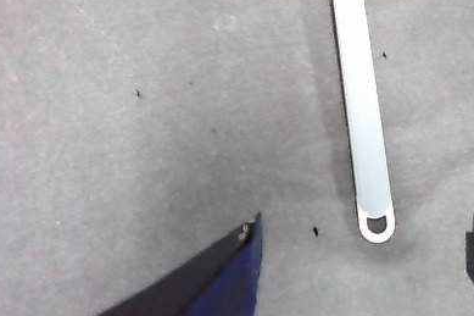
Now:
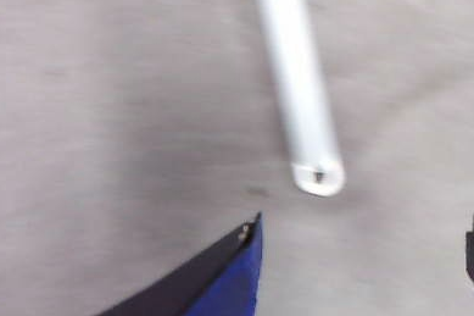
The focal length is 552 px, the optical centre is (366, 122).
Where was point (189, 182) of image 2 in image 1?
[250, 214]
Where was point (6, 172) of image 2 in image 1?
[82, 185]
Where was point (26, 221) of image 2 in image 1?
[94, 234]
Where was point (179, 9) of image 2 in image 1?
[258, 46]
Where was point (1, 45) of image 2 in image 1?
[92, 64]
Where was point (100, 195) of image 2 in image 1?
[166, 217]
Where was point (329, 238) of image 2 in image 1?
[378, 287]
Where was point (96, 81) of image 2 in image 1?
[175, 107]
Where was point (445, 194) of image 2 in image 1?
out of view
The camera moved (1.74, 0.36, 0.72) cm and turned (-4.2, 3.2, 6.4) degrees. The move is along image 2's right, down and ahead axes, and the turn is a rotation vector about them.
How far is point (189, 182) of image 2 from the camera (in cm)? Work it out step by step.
In image 1: (250, 214)
Lens distortion: small
Corrected for the turn = (250, 214) rotated by (4.2, -3.2, -6.4) degrees = (228, 188)
Shift in x = 228 - 189 = 39 px
Pixels from centre = 228 - 366 = -138 px
Depth = (focal length · move right - pixels from centre · move ahead) / shift = (552 · 1.74 - (-138) · 0.72) / 39 = (960.48 - (-99.36)) / 39 = 1059.84 / 39 = 27.2 cm
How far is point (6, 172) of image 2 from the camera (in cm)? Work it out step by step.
In image 1: (82, 185)
Lens distortion: small
Corrected for the turn = (82, 185) rotated by (4.2, -3.2, -6.4) degrees = (51, 179)
Shift in x = 51 - 6 = 45 px
Pixels from centre = 51 - 366 = -315 px
Depth = (focal length · move right - pixels from centre · move ahead) / shift = (552 · 1.74 - (-315) · 0.72) / 45 = (960.48 - (-226.8)) / 45 = 1187.28 / 45 = 26.4 cm
